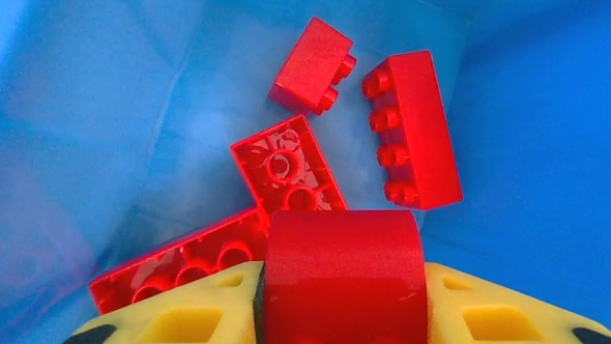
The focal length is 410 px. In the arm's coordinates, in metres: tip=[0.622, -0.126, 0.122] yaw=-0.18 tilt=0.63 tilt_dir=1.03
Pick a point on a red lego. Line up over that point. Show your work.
Red lego: at (342, 284)
Going straight down, the gripper lands at: (342, 287)
Offset right in the picture: about -0.005 m
Offset up in the picture: about 0.005 m
Picture right, in the arm's axes = (cos(yaw), sin(yaw)) = (cos(-0.18), sin(-0.18)) = (0.984, -0.179)
Picture up, in the arm's axes = (-sin(yaw), cos(yaw)) = (0.179, 0.984)
Move = offset right * picture right + offset up * picture up = -0.005 * (0.984, -0.179) + 0.005 * (0.179, 0.984) = (-0.004, 0.006) m
New position = tip + move = (0.622, -0.126) + (-0.004, 0.006) = (0.618, -0.120) m
Length of the move = sqrt((-0.004)^2 + 0.006^2) = 0.007 m
Lined up before the move (within 0.02 m)? 0.007 < 0.02, so yes
